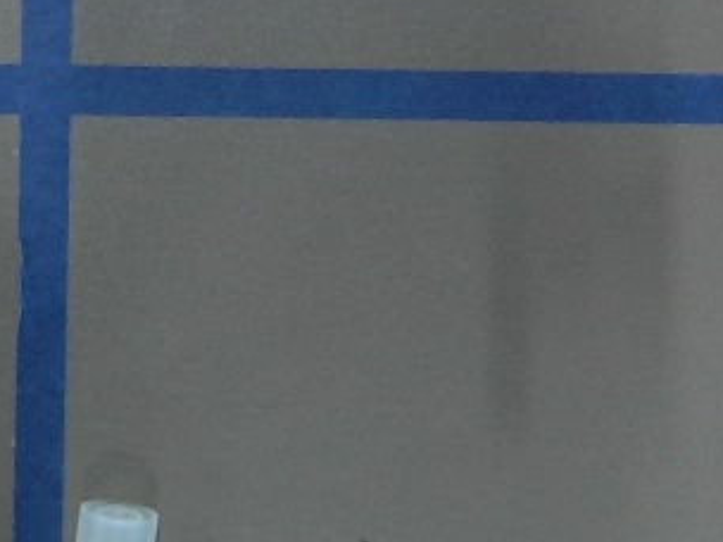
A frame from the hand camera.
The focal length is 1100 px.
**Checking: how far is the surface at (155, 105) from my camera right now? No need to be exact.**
~9 in

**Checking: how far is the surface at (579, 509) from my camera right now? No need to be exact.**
~9 in

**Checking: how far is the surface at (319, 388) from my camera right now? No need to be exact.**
~9 in

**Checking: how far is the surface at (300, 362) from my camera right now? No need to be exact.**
~9 in

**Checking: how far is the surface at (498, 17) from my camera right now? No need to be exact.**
~9 in

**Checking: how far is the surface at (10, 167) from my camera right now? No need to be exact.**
~8 in

